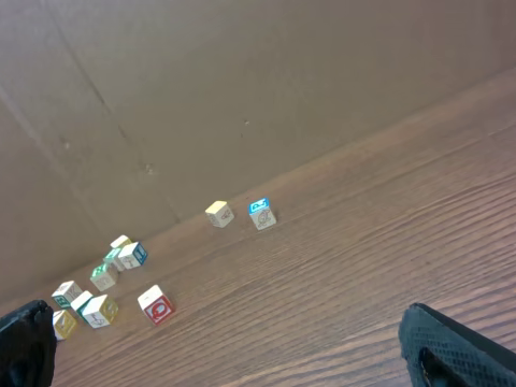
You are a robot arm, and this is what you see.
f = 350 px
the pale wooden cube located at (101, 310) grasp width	42 millimetres.
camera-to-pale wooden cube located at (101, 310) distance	468 millimetres.
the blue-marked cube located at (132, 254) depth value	570 millimetres.
